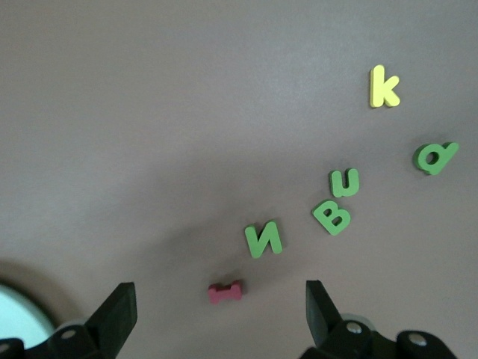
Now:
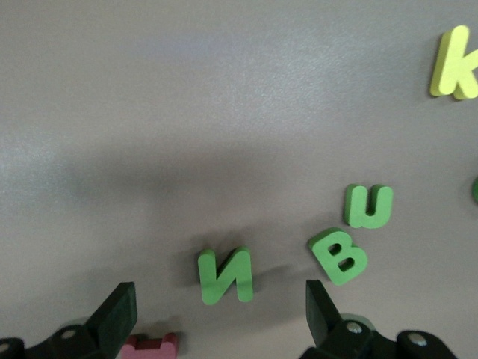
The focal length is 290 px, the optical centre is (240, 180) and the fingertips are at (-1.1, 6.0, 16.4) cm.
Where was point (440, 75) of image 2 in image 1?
[372, 95]
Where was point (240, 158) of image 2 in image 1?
[260, 163]
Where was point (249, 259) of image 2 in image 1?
[276, 227]
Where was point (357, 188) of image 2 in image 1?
[334, 173]
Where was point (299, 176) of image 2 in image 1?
[298, 170]
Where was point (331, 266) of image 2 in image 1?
[328, 223]
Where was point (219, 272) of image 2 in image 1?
[259, 237]
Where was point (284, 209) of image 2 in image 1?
[293, 192]
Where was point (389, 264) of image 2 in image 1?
[366, 217]
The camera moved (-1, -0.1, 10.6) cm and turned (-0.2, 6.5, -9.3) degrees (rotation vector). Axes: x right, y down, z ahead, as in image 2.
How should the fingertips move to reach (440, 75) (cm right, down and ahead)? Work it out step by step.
Match in image 1: (372, 95)
Lens distortion: small
With the camera's turn undone = (372, 95) rotated by (0.2, -6.5, 9.3) degrees = (346, 117)
Disparity in x = 346 - 440 = -94 px
Pixels from centre = 346 - 240 = 106 px
Depth = (focal length * move right - pixels from centre * move ahead) / disparity = (290 * (-1) - 106 * 10.6) / (-94) = (-290 - 1123.6) / (-94) = -1413.6 / (-94) = 15.0 cm
Right of the camera ~ 10.5 cm
Down from the camera ~ -5.5 cm
From the fingertips = (right, down, depth) - fingertips = (10.5, -5.5, 15.0) - (-1.1, 6.0, 16.4) = (11.6, -11.5, -1.4) cm
Between the fingers? no
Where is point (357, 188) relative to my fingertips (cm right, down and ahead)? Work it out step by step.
Match in image 1: (334, 173)
Lens distortion: small
With the camera's turn undone = (334, 173) rotated by (0.2, -6.5, 9.3) degrees = (299, 184)
Disparity in x = 299 - 357 = -58 px
Pixels from centre = 299 - 240 = 59 px
Depth = (focal length * move right - pixels from centre * move ahead) / disparity = (290 * (-1) - 59 * 10.6) / (-58) = (-290 - 625.4) / (-58) = -915.4 / (-58) = 15.8 cm
Right of the camera = (x - centre x) * depth / focal length = (357 - 240) * 15.8 / 290 = 6.4 cm
Down from the camera = (y - centre y) * depth / focal length = (188 - 180) * 15.8 / 290 = 0.4 cm
From the fingertips = (right, down, depth) - fingertips = (6.4, 0.4, 15.8) - (-1.1, 6.0, 16.4) = (7.5, -5.6, -0.6) cm
Between the fingers? no
